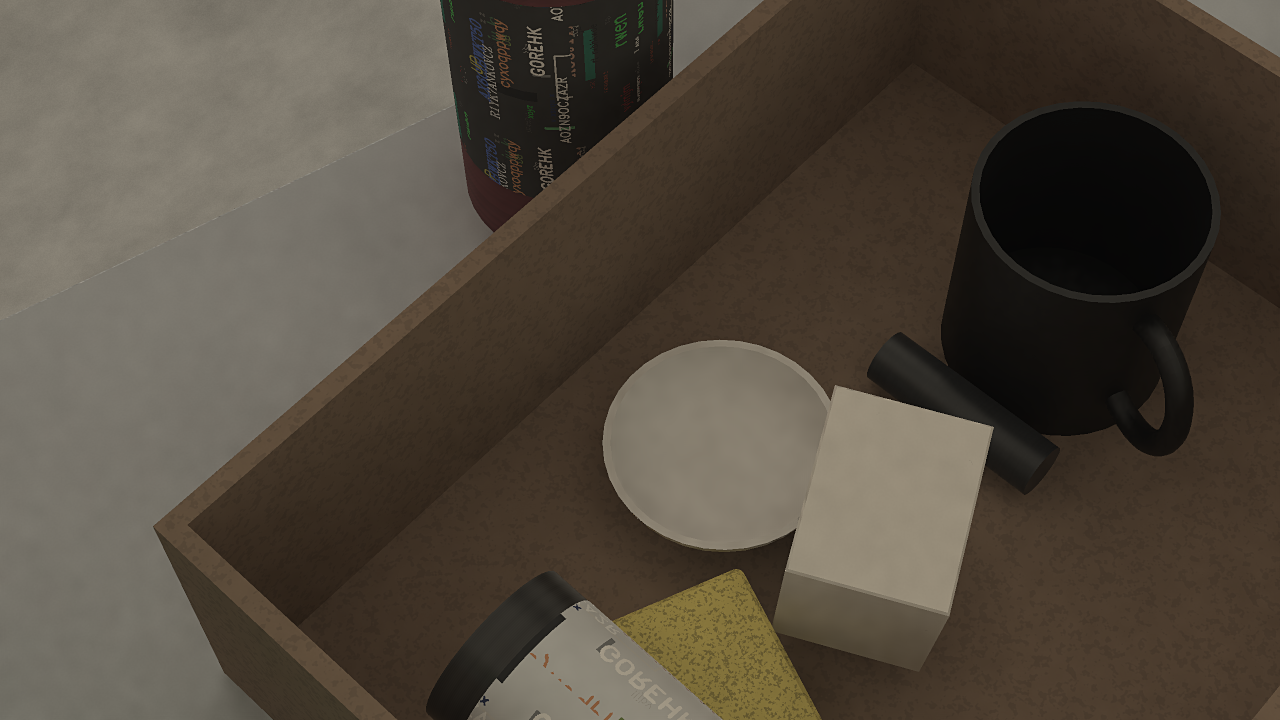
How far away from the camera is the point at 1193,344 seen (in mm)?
808

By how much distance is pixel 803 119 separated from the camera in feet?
2.719

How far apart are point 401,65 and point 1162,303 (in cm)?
71.3

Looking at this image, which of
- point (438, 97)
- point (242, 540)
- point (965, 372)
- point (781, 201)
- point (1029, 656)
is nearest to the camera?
point (242, 540)

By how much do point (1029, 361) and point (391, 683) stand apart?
0.862ft

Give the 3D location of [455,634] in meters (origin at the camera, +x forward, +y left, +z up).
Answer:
(0.747, 0.068, -0.101)

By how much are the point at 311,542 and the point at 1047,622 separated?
270 millimetres

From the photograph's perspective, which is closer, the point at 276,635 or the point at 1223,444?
the point at 276,635

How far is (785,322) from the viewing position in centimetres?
81.6

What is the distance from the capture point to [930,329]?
0.814 m

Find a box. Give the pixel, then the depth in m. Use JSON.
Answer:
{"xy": [882, 529], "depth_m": 0.660}

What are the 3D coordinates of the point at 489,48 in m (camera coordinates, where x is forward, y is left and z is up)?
(0.734, 0.055, 0.113)

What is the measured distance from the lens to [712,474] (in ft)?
2.546

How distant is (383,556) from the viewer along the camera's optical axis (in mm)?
764

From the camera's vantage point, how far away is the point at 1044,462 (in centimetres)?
76.1

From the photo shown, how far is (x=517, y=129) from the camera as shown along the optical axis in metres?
0.769

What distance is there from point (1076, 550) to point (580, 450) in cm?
19.3

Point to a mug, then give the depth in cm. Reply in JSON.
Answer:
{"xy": [1087, 235], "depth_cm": 81.6}

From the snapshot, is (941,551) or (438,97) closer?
(941,551)
